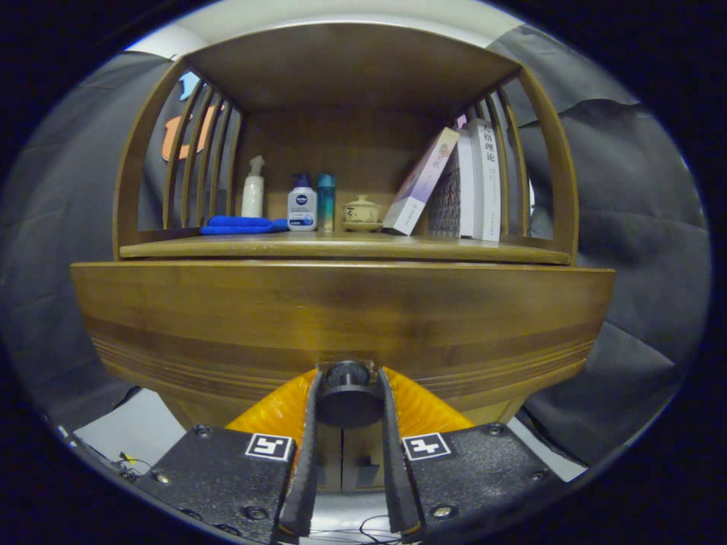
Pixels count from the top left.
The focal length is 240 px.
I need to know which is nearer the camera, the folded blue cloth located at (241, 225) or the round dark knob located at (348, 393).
The round dark knob.
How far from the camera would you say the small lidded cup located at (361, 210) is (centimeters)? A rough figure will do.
Roughly 45 centimeters.
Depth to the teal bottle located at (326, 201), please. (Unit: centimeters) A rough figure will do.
Roughly 49 centimeters.
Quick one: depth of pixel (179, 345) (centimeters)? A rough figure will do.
Roughly 13 centimeters.
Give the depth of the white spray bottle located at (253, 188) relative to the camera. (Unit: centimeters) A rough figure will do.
Roughly 44 centimeters.
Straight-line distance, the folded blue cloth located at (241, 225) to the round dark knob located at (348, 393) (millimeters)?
Roughly 372 millimeters.
